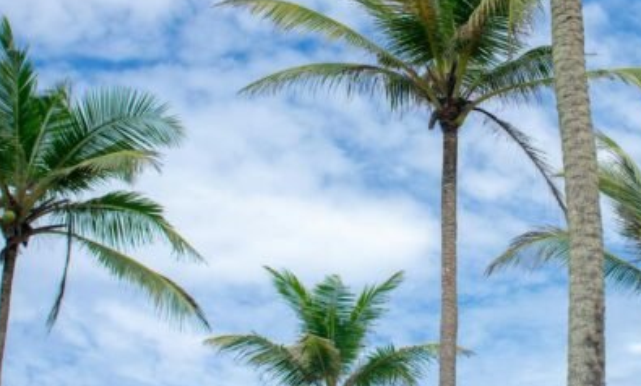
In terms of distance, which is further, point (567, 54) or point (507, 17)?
point (507, 17)

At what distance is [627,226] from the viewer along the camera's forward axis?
18.7 metres

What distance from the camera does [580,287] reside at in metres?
7.83

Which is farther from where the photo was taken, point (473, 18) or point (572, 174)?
point (473, 18)

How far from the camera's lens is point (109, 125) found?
18661mm

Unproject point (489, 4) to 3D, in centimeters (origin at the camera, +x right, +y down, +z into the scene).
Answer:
(226, -254, 1484)

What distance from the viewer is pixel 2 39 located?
62.0 ft

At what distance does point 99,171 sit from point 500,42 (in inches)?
263

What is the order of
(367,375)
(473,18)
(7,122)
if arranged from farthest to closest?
(367,375) → (7,122) → (473,18)

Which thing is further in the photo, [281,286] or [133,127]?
[281,286]

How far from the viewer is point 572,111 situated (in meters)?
8.37

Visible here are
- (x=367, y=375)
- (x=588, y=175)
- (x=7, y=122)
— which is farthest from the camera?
(x=367, y=375)

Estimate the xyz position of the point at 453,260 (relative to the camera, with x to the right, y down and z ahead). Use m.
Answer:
(1.88, 0.95, 15.78)

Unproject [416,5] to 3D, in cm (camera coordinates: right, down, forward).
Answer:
(140, -275, 1631)

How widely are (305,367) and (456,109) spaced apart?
990 centimetres

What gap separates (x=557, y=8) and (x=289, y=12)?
8.57 m

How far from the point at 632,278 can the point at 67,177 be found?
961cm

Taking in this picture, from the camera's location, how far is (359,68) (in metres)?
16.8

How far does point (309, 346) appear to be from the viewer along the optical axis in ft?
78.0

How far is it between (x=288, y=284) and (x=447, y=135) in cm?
1011

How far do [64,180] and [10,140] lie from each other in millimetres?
1021

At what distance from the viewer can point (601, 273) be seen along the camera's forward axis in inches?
310

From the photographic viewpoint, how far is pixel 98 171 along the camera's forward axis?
18.2 metres
